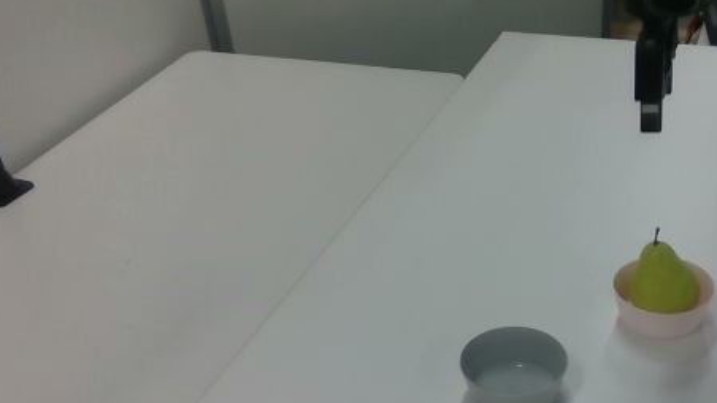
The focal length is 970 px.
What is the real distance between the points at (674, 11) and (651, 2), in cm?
2.6
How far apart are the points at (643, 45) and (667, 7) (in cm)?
4.4
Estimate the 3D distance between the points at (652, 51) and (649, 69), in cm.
1.7
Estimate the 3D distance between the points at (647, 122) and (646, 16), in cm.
10.6
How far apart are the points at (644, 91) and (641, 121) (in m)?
0.047
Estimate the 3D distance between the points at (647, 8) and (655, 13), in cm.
0.9
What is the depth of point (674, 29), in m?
0.984
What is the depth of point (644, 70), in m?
0.937
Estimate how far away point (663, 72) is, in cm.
96.3
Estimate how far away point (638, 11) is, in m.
0.942
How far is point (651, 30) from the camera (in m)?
0.946
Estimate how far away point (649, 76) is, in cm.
93.8
